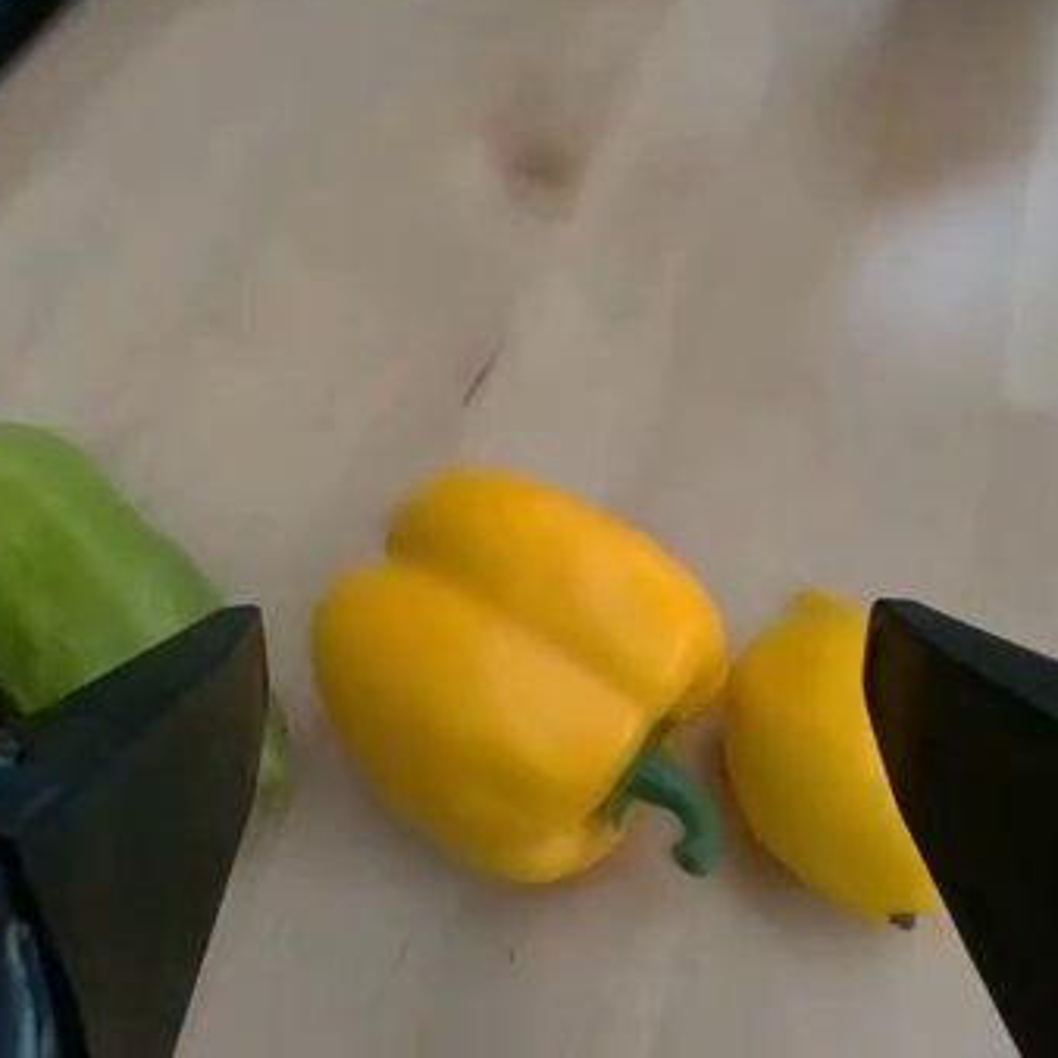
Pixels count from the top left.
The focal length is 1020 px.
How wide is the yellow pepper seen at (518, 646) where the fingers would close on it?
8.2 cm

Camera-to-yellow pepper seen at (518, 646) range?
The depth is 19.2 cm.

